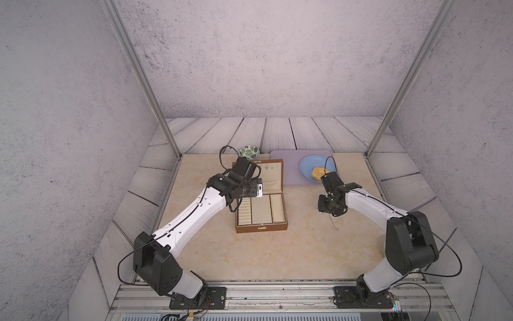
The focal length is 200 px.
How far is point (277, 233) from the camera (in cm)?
91.0
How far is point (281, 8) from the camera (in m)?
0.732
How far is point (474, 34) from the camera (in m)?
0.640
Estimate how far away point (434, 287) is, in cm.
77.9
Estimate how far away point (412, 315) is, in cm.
70.9
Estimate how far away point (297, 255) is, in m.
0.853
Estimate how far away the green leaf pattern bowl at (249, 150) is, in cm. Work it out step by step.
Edge pixels: (240, 147), (258, 154)
True span ~ 11.7 cm
Span in pixels = sqrt((258 - 240)**2 + (154 - 147)**2) = 19 px
Depth = focal length * true span / span in pixels = 200 * 11.7 / 19 = 123.2 cm
